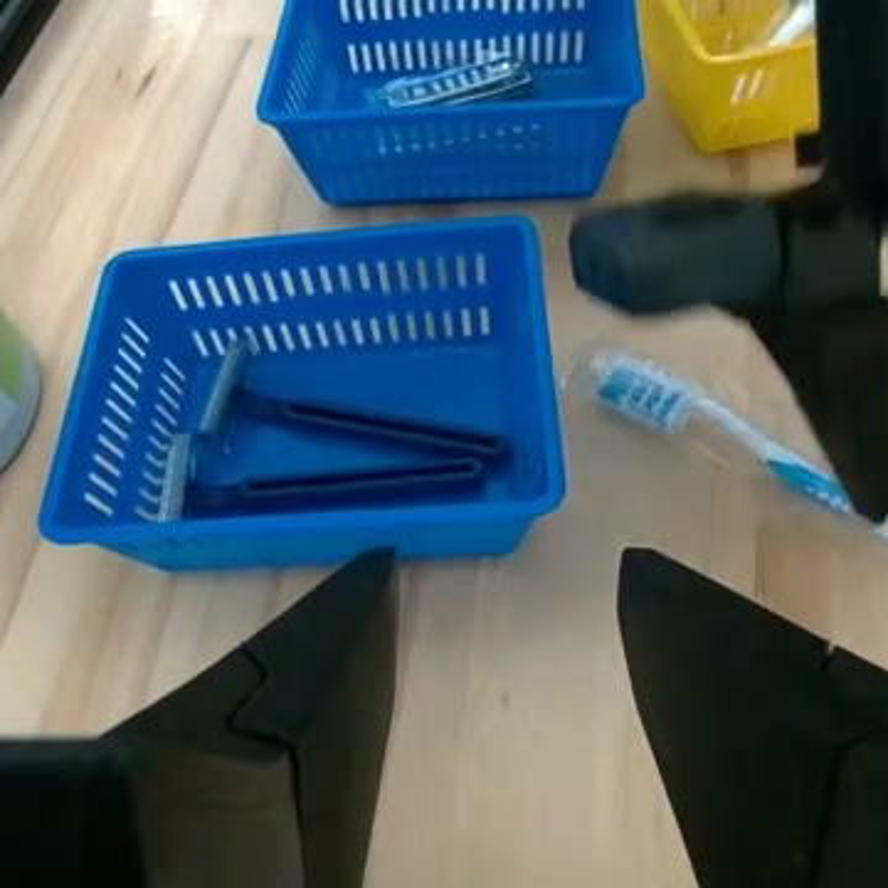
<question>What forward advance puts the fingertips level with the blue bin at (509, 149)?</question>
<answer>0.250 meters</answer>
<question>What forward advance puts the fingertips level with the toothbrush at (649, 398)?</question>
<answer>0.182 meters</answer>
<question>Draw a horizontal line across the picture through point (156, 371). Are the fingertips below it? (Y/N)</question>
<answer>Y</answer>
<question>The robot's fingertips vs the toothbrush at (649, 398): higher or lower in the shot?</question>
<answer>lower</answer>
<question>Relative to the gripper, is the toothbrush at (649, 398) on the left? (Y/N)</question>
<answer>N</answer>
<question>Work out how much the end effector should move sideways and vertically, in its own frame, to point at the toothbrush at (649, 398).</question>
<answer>0.065 meters right; 0.025 meters down</answer>
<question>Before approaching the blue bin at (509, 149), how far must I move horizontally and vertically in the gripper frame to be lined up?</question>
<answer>0.017 meters right; 0.060 meters up</answer>
